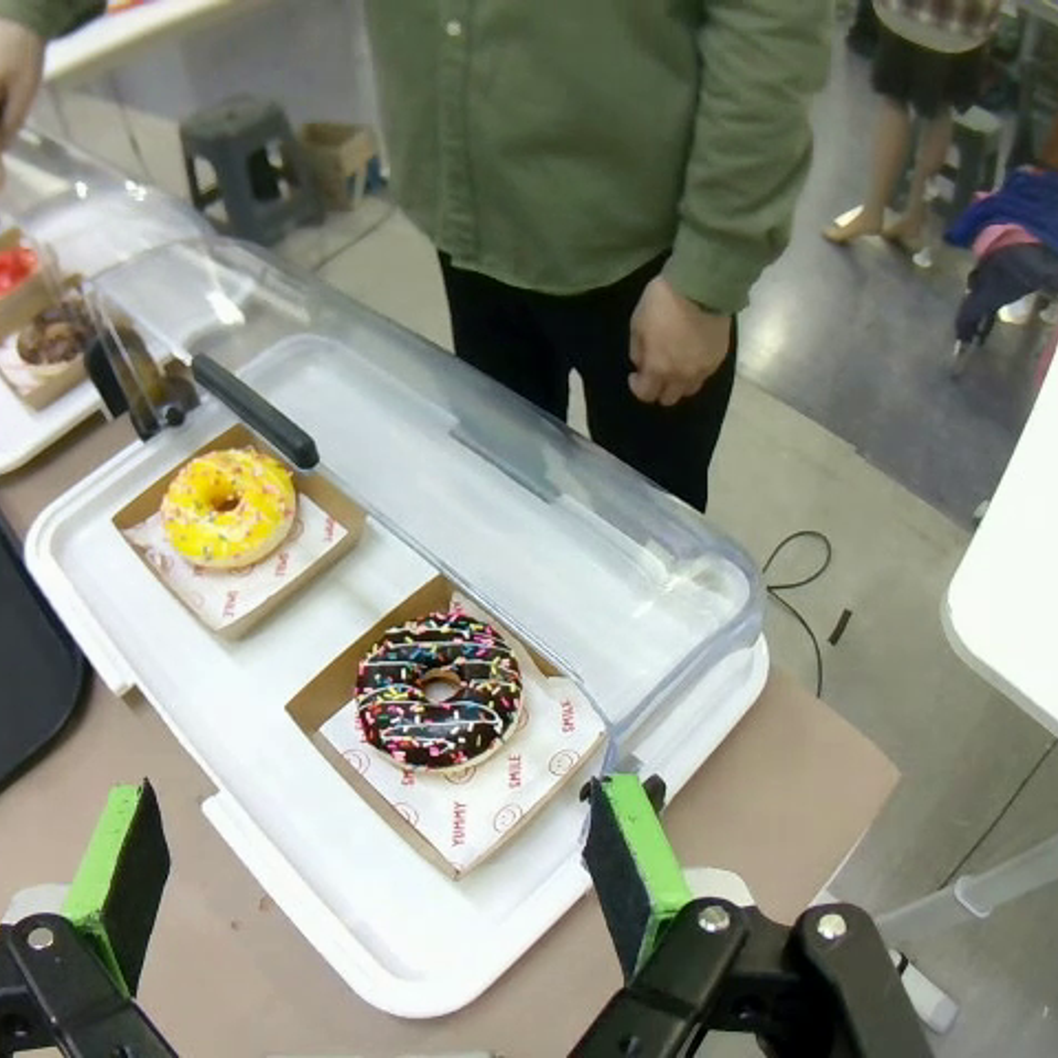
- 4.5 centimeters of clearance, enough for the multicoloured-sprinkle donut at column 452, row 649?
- no
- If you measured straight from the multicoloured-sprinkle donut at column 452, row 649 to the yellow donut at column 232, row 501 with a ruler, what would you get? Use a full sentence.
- The distance separating the multicoloured-sprinkle donut at column 452, row 649 and the yellow donut at column 232, row 501 is roughly 19.7 centimeters.
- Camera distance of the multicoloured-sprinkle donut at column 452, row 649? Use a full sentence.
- The range from the camera to the multicoloured-sprinkle donut at column 452, row 649 is 43.3 centimeters.
